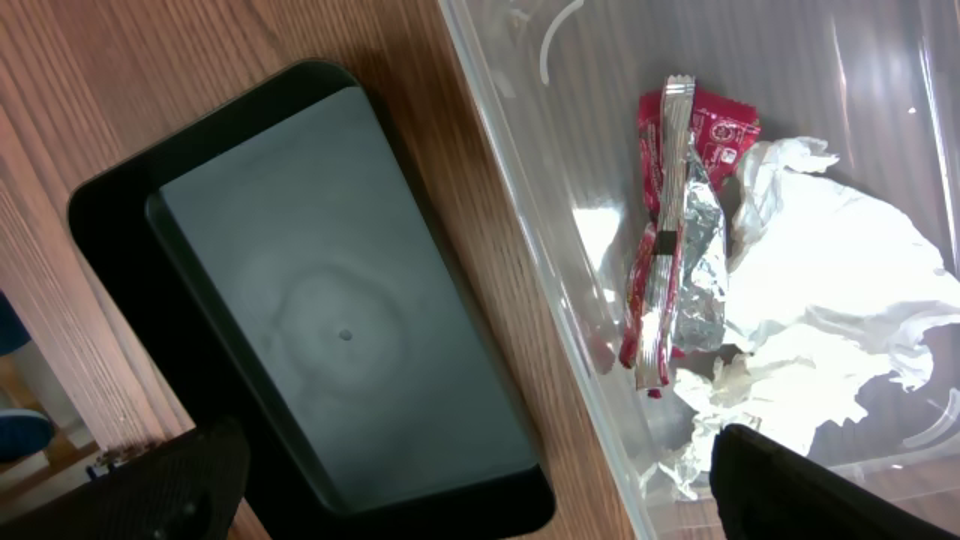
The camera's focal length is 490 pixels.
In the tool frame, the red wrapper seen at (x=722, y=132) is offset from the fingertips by 3.8 in right, 1.4 in up and 5.1 in forward.
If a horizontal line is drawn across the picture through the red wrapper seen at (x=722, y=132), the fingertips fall below it.
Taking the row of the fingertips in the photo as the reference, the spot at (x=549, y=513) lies below it.
